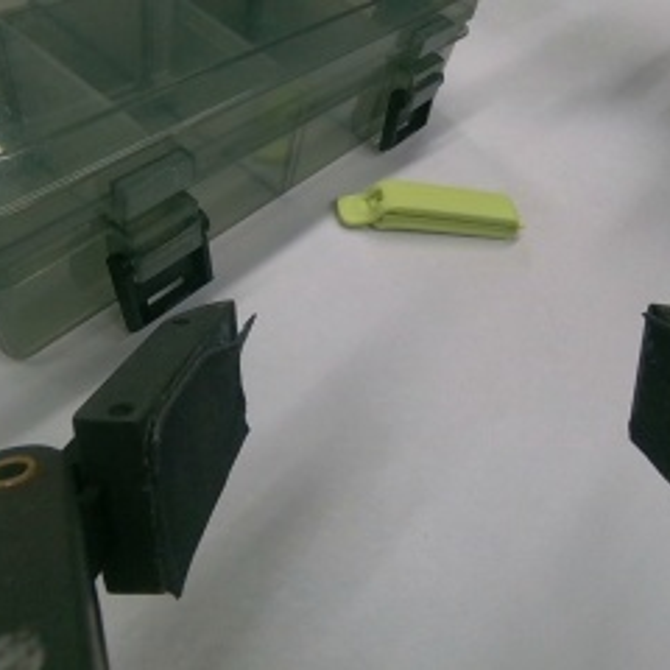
[request] For a grab at the centre of this view, which way would the grab be too far relative to the box located at <115, 174>, left or right?
[reply] right
[request] With x growing to the right, is centre_x minus the latch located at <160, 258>'s x less than zero?
[reply] no
